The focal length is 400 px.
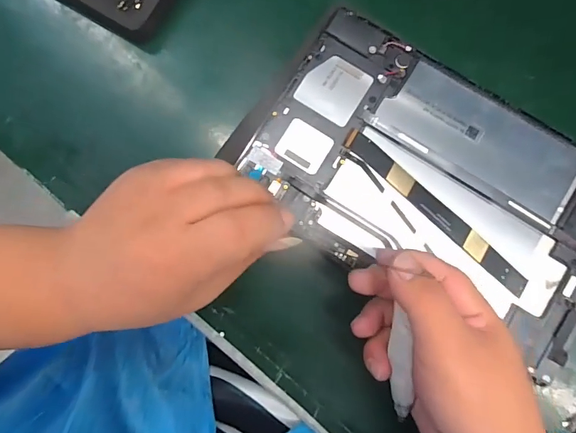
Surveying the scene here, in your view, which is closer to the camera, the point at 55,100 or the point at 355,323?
the point at 355,323

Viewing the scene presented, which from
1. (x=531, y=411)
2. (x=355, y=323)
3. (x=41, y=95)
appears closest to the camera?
(x=531, y=411)

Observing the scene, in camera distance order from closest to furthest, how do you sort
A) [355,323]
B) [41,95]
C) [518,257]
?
[355,323]
[518,257]
[41,95]

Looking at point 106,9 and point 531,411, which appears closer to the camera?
point 531,411

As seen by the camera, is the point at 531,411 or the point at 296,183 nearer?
the point at 531,411

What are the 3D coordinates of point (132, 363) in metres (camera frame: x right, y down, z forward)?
(-0.114, 0.106, 0.301)

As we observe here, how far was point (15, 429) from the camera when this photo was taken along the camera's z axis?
22.2 cm

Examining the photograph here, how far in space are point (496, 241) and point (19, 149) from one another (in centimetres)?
34.1

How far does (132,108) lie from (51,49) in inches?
3.27

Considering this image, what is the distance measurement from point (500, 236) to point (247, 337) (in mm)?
183

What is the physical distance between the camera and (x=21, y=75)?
0.298 meters

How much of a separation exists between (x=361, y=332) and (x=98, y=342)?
20.4 cm

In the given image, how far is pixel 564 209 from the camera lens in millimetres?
268

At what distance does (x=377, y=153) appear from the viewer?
268mm

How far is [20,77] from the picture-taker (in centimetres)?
29.7

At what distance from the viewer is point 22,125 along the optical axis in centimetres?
29.1

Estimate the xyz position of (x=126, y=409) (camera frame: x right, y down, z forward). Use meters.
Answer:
(-0.102, 0.121, 0.263)

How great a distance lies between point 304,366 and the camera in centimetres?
29.3

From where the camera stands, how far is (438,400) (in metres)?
0.190

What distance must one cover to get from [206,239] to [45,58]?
0.810ft

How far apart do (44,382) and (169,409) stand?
8.3 centimetres

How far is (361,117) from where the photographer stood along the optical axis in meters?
0.269

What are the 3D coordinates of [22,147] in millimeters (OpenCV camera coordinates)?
(-197, -51, 290)
